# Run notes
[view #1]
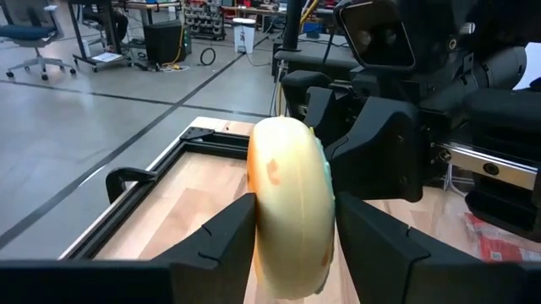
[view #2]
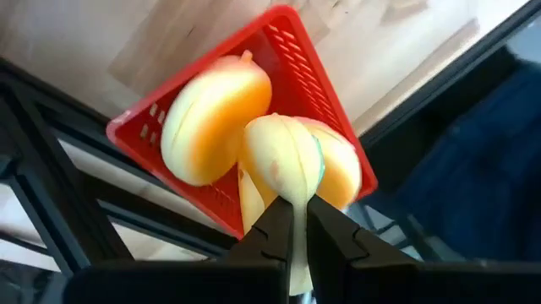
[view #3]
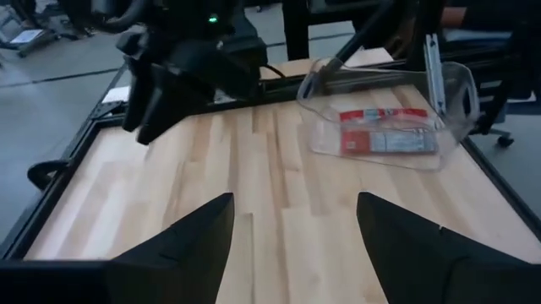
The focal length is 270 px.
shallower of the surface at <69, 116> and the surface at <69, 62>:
the surface at <69, 116>
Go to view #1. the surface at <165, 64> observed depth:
171.5in
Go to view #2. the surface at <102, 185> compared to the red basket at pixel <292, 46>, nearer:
the red basket at pixel <292, 46>
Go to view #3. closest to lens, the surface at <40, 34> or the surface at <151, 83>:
the surface at <151, 83>
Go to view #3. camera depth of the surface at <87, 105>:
100.4in
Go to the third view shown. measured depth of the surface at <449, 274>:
2.4in
